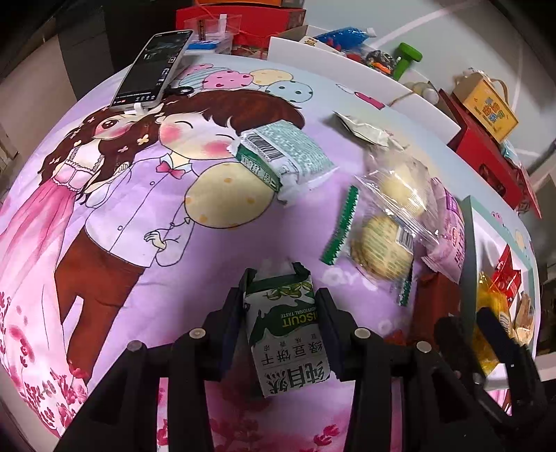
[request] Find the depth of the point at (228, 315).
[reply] Approximately 9.2 cm
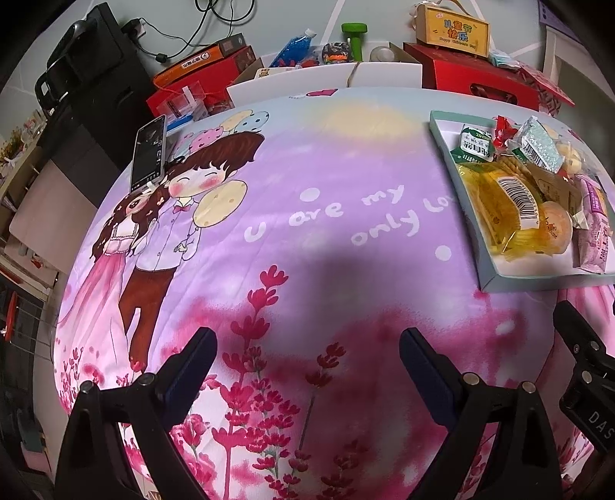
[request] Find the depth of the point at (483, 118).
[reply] Approximately 20.2 cm
